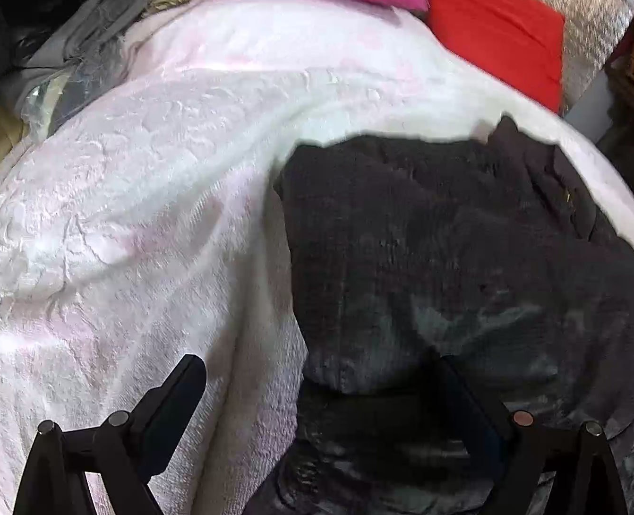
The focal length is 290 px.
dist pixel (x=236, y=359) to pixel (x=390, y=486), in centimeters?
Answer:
8.9 centimeters
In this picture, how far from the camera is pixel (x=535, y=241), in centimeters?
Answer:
15.2 centimeters
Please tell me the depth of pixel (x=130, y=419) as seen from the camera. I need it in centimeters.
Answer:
6.1 centimeters
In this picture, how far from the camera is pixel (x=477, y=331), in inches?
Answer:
4.3 inches
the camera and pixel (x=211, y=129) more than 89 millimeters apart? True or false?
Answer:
True
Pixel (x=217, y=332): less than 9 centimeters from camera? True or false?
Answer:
False
